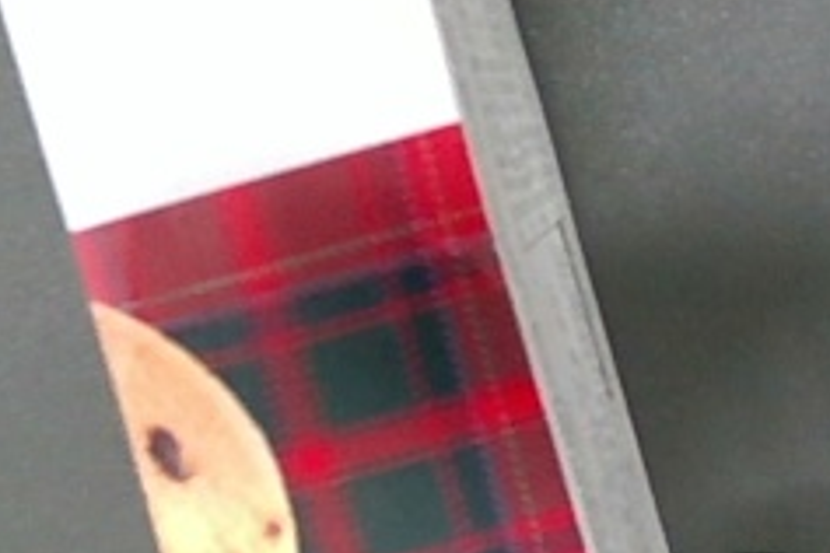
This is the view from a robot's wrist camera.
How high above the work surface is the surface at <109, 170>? 8.4 centimetres
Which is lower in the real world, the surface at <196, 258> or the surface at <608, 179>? The surface at <608, 179>
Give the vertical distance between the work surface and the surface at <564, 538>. 8.1 centimetres
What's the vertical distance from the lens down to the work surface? 20.4 centimetres
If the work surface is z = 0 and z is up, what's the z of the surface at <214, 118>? 8.3 centimetres
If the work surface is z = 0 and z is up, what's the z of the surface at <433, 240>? 8.2 centimetres
